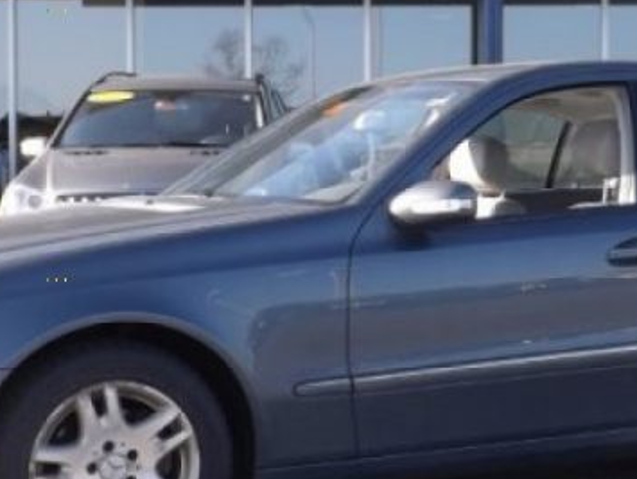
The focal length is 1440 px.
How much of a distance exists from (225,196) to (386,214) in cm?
81

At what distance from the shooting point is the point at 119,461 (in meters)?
4.28

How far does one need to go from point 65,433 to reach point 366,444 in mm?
918

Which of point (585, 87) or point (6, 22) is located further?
point (6, 22)

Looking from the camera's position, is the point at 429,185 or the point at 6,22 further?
the point at 6,22

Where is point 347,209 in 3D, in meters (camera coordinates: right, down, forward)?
(0.09, -0.10, 4.55)

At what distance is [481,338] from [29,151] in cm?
619

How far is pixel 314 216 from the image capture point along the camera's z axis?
4.52 metres

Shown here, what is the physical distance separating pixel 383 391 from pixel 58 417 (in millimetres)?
984

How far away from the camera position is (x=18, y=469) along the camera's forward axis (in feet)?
13.6

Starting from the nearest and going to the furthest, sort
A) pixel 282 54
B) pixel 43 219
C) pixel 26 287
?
pixel 26 287
pixel 43 219
pixel 282 54

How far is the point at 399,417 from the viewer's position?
14.8 ft

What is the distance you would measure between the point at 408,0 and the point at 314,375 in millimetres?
13705

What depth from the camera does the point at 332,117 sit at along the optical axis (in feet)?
17.6

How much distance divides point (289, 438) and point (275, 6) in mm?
13774

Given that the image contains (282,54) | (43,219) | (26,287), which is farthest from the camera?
(282,54)

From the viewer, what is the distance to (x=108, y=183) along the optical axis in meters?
9.17

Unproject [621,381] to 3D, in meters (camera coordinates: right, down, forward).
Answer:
(1.01, 0.47, 4.78)

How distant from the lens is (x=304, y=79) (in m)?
17.8

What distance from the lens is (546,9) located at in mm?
17492

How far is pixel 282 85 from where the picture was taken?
702 inches

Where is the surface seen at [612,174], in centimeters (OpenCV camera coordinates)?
(103, -22, 498)

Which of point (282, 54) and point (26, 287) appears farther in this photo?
point (282, 54)
